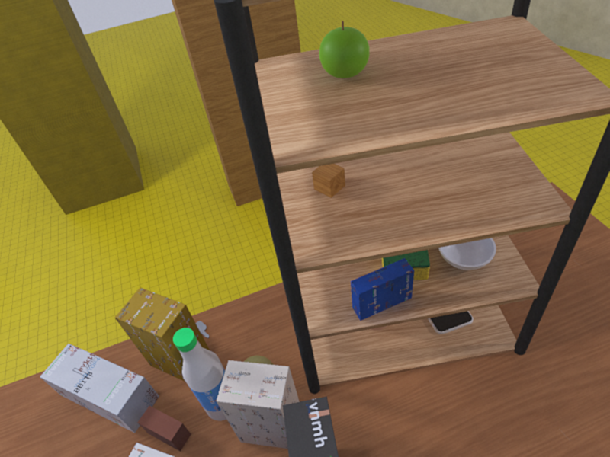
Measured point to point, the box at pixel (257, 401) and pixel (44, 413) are 47.0 cm apart.
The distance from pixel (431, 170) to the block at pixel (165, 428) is 59.0 cm.
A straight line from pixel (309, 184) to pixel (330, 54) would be 21.0 cm long.
